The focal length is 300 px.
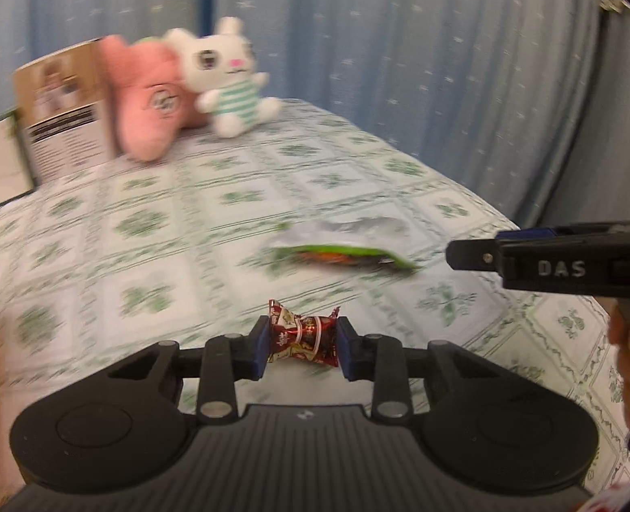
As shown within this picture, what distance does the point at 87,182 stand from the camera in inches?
11.76

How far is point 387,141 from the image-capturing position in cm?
76.9

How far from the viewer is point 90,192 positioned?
0.282 metres

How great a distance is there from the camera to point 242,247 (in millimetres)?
233

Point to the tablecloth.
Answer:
(159, 236)

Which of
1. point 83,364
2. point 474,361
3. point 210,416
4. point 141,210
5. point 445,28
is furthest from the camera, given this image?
point 445,28

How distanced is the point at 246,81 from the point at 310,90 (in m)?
0.323

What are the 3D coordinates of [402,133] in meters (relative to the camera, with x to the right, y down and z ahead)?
(0.241, -0.332, 0.752)

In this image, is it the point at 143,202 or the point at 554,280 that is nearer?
the point at 554,280

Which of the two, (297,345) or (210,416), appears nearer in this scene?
(210,416)

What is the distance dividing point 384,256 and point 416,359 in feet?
0.421

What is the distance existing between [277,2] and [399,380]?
65.2 cm

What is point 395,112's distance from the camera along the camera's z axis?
715 mm

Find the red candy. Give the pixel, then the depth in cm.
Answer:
[304,341], 14.6 cm

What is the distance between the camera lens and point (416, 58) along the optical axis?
24.11 inches

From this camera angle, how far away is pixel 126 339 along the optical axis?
0.162 m

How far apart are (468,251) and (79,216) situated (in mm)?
352

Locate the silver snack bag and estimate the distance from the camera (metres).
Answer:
[345, 247], 0.215 metres

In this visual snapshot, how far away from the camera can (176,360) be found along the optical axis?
0.280ft

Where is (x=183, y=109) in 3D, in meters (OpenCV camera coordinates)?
(-0.190, -0.213, 0.372)
